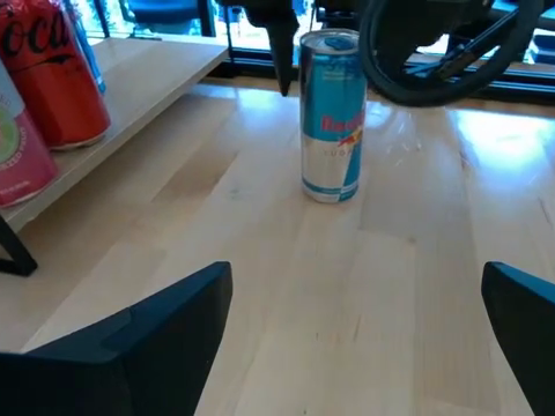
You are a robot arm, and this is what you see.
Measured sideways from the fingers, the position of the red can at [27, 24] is 0.20 m to the left.
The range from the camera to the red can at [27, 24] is 0.24 m.
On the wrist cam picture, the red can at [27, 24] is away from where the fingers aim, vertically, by 0.09 m up.
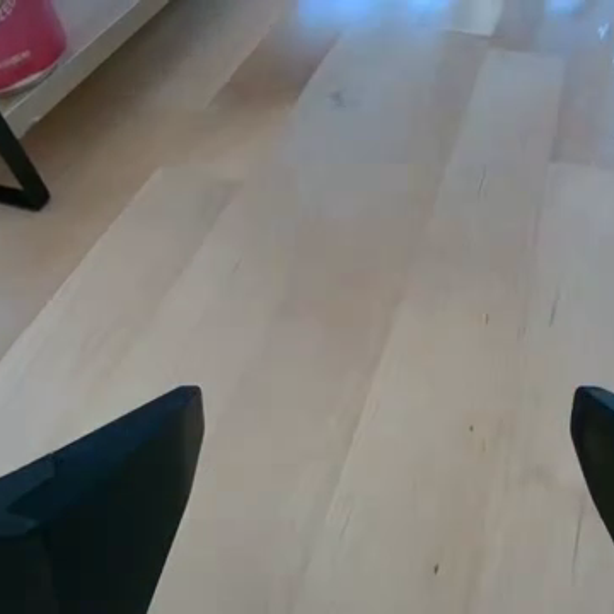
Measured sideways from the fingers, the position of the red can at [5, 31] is 0.14 m to the left.
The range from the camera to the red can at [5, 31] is 0.22 m.
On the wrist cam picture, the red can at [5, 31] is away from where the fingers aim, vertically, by 0.09 m up.
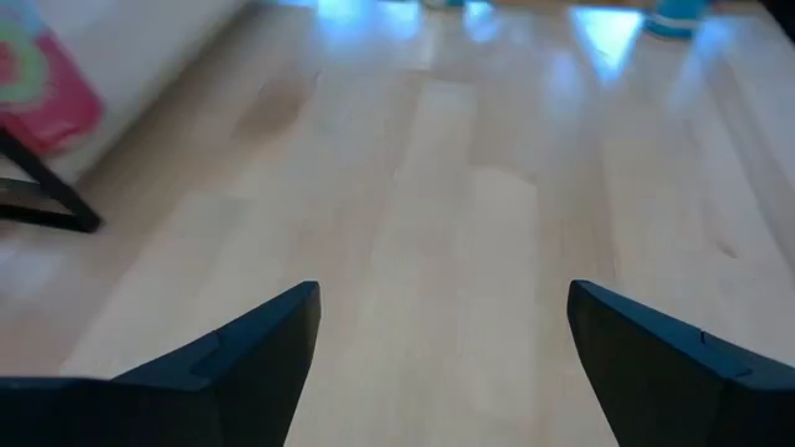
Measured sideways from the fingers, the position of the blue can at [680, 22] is 0.25 m to the right.
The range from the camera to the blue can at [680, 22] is 0.37 m.
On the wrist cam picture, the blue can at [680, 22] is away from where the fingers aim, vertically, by 0.11 m up.
